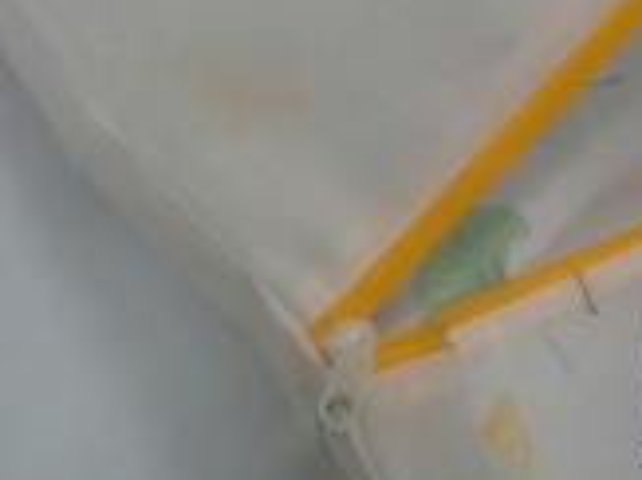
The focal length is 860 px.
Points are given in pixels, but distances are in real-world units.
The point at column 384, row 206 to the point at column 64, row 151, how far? A string stretched from the point at column 384, row 206 to the point at column 64, row 151 would measure 10 centimeters.
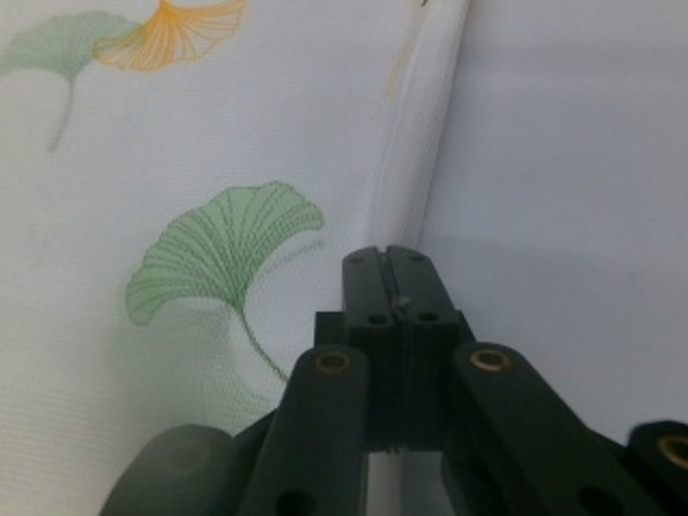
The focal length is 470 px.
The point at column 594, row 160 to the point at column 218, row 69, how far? A string stretched from the point at column 594, row 160 to the point at column 218, row 69 would measure 12 centimeters.
